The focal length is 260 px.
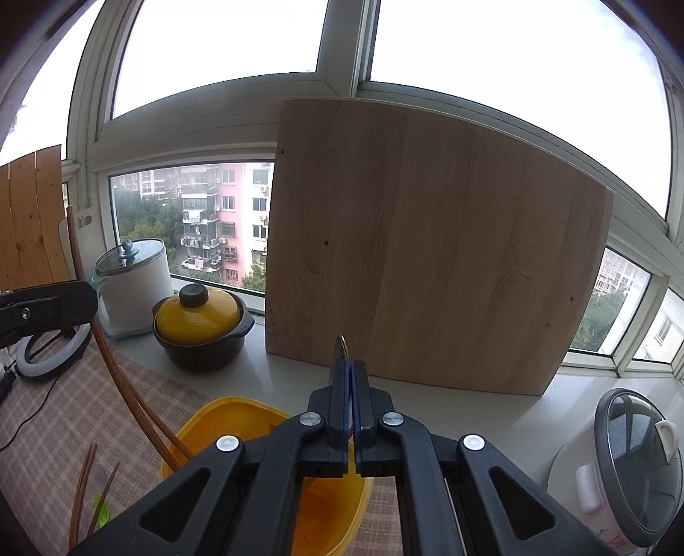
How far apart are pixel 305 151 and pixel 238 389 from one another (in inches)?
14.16

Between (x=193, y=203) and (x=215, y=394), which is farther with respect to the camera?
(x=193, y=203)

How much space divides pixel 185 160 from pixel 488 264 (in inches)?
22.35

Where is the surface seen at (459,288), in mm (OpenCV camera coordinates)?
(164, -13, 350)

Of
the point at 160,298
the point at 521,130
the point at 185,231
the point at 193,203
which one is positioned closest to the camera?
the point at 521,130

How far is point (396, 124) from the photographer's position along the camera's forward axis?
11.05 inches

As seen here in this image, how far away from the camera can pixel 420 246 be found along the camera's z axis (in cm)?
33.8

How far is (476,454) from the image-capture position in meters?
0.059

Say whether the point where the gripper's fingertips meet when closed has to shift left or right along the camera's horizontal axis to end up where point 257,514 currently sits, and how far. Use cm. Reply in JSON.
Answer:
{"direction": "left", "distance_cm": 2.0}

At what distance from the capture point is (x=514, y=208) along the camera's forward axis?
29.2cm

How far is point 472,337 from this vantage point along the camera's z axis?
37.4 cm

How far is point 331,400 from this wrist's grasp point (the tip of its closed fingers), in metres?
0.040

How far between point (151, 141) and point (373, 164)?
0.456 m

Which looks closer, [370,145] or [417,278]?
[370,145]

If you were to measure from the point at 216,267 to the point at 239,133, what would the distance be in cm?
32.3

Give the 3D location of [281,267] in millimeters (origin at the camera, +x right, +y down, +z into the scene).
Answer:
(-94, -45, 382)

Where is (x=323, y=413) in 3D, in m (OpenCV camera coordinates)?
(-0.007, 0.040, 0.084)

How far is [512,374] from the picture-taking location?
388 mm

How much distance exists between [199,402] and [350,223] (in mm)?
340

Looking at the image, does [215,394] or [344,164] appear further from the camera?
[215,394]

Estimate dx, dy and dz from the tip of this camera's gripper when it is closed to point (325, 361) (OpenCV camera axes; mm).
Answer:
(-32, 70, 303)

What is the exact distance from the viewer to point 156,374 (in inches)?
13.67

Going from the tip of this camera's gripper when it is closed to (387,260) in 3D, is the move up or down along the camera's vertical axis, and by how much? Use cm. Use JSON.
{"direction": "up", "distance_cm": 8.7}

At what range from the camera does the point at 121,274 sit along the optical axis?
34.2 centimetres

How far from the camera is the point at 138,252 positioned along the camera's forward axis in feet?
1.327

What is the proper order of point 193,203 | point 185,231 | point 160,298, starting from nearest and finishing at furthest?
point 160,298
point 193,203
point 185,231

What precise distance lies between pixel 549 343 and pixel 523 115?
1.347 ft
